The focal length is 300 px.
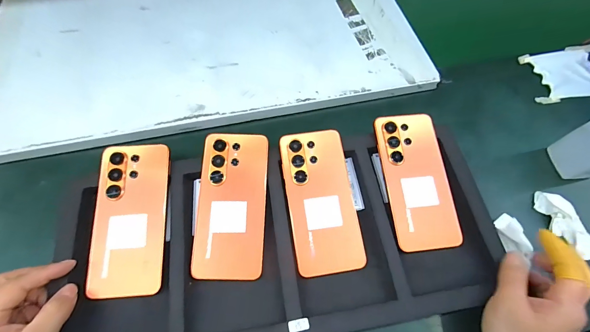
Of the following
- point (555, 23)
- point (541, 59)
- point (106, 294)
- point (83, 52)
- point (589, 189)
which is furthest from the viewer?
point (555, 23)

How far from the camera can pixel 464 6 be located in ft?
4.479

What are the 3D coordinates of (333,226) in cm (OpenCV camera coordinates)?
(4.4, 7.0, 34.9)

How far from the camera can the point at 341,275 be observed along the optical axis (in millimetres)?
338

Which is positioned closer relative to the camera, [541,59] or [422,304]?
[422,304]

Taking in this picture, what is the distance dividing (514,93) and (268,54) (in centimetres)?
38.7

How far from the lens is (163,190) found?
1.168 feet

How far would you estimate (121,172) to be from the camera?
0.357m

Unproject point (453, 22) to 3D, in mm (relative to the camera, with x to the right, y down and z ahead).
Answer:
(750, -678, 1428)

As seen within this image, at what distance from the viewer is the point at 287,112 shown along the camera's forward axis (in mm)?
430

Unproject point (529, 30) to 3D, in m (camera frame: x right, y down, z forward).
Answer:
(0.865, -0.500, 1.115)

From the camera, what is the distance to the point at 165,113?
1.372 feet

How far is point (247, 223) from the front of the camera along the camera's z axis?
0.347 meters

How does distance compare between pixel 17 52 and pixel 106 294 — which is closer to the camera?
pixel 106 294

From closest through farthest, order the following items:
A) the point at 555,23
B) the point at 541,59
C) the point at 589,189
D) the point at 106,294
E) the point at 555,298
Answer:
the point at 555,298, the point at 106,294, the point at 589,189, the point at 541,59, the point at 555,23

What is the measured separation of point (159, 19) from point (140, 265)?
402 millimetres

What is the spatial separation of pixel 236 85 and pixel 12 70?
330 millimetres

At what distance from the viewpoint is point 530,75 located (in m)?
0.491

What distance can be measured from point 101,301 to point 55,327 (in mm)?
44

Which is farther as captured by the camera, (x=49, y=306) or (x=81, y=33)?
(x=81, y=33)

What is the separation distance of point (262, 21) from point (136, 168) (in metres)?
0.321

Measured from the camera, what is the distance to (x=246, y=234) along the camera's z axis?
34.4 centimetres

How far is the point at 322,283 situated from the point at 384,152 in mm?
174
